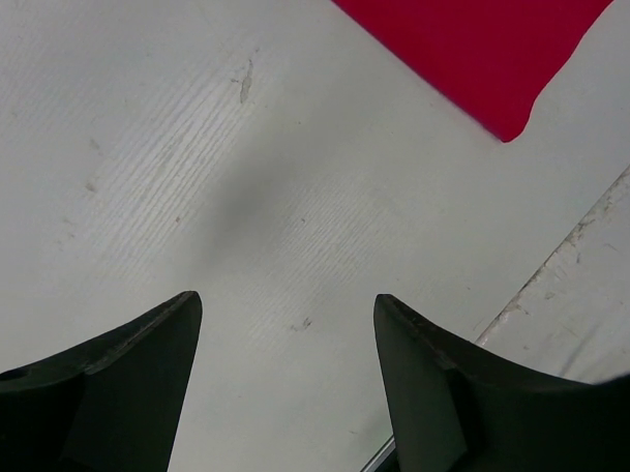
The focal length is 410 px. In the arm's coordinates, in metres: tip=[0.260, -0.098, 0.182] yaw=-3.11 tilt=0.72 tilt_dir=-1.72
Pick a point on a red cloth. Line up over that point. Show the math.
Red cloth: at (488, 54)
Spot straight below the gripper: (260, 239)
Offset right in the image: about 0.171 m
Offset up in the image: about 0.140 m
Image right, in the arm's axes = (cos(yaw), sin(yaw)) = (cos(-3.11), sin(-3.11)) = (-1.000, -0.032)
Image up, in the arm's axes = (-sin(yaw), cos(yaw)) = (0.032, -1.000)
Move = offset right * image right + offset up * image up = 0.171 * (-1.000, -0.032) + 0.140 * (0.032, -1.000) = (-0.167, -0.145) m
New position = tip + move = (0.260, -0.098) + (-0.167, -0.145) = (0.093, -0.243) m
Length of the move = sqrt((-0.167)^2 + (-0.145)^2) = 0.221 m
Lined up before moving (within 0.02 m)? 0.221 >= 0.02, so no
